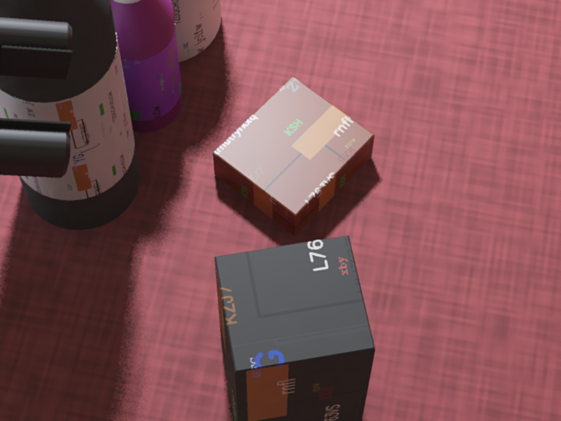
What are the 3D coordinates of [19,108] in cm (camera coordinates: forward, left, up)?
(72.8, 14.3, 5.6)

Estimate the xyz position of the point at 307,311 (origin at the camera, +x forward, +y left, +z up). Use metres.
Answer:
(0.685, -0.014, -0.052)

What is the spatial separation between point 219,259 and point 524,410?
8.81 inches

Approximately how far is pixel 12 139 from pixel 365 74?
0.484m

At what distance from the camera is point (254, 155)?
844 millimetres

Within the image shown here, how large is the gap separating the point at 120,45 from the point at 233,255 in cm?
17.4

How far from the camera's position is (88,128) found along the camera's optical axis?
751 mm

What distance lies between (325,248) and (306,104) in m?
0.183

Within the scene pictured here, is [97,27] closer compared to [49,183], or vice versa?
[97,27]

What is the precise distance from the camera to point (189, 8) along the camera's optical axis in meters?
0.860

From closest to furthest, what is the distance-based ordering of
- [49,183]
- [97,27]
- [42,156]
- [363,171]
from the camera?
[42,156], [97,27], [49,183], [363,171]

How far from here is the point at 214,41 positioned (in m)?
0.921

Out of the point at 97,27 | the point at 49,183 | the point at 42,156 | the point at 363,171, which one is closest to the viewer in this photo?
the point at 42,156

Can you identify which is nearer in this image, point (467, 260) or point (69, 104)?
point (69, 104)

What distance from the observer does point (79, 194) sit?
2.655 ft

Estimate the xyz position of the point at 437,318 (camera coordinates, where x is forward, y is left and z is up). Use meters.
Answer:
(0.823, -0.098, -0.067)

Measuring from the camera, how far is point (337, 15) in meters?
0.933

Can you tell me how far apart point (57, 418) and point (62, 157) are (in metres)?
0.365

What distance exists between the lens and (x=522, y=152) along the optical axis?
2.889 ft

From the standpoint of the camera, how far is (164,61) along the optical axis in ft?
2.711

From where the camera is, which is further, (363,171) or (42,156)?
(363,171)

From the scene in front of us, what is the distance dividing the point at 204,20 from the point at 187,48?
2.4 cm

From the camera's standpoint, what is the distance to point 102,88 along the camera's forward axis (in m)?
0.733
